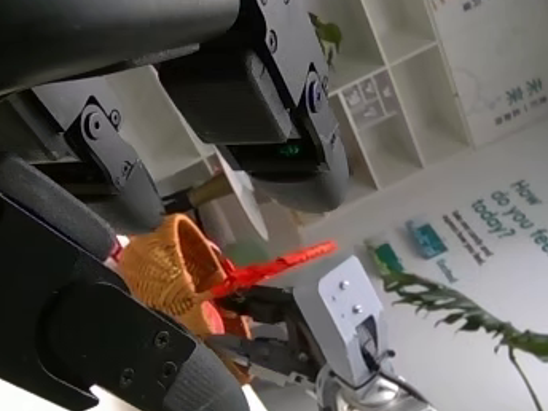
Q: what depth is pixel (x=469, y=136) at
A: It's 428 centimetres away.
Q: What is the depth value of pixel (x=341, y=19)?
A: I'd say 406 centimetres.
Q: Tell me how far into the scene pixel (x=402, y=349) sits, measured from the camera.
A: 333 centimetres from the camera.
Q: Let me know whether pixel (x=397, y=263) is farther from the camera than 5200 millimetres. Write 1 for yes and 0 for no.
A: 0
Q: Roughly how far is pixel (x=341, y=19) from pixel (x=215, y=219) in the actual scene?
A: About 164 centimetres.
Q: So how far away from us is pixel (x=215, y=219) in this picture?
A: I'd estimate 333 centimetres.
